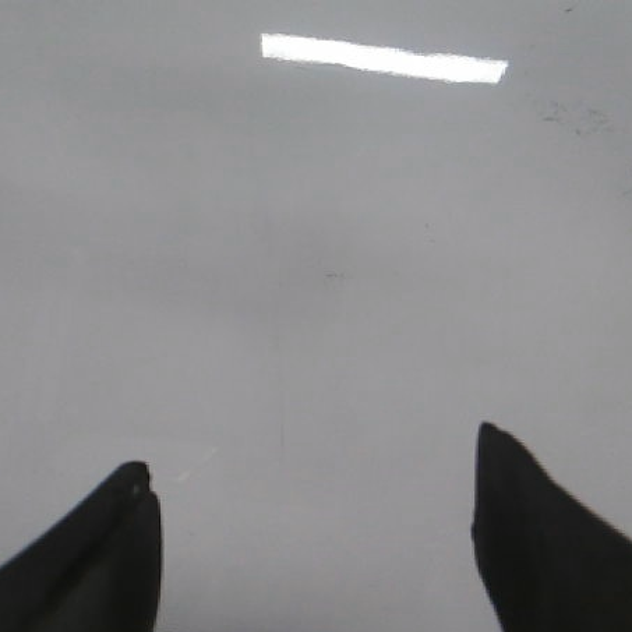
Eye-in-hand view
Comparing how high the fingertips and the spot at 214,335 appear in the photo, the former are lower.
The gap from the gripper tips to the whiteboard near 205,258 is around 25.2 centimetres.
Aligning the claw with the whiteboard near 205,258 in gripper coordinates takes 5.8 centimetres to the left and 2.4 centimetres down.
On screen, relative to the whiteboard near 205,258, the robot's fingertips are lower.
